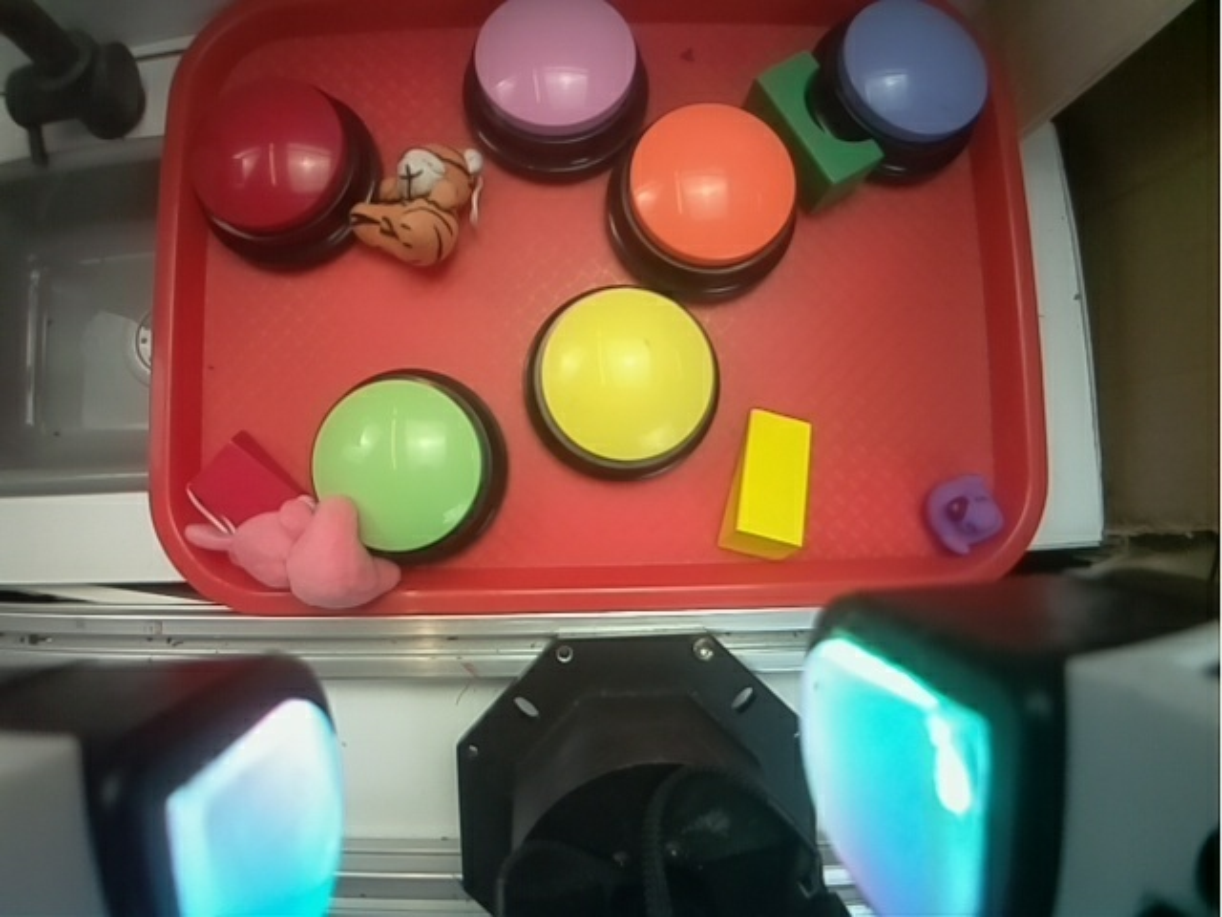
Q: Grasp planning: width of the yellow button located at (623, 379) in centimeters? Leave out the unit.
A: 7.9
Q: Before I pick it up, is the green button located at (405, 461) wider than 10 cm? Answer yes or no.
A: no
Q: How far away does the pink plush sit from the point where this was shot in centimeters? Leave out the unit.
A: 24.6
Q: Edge to edge, how wide is the yellow wedge in centimeters? Leave out the unit.
A: 3.3
Q: depth of the green button located at (405, 461)
Measure in centimeters. Leave out the unit.
A: 25.5
Q: Measure the width of the purple toy from the image. Measure in centimeters. Leave out the unit.
A: 3.2
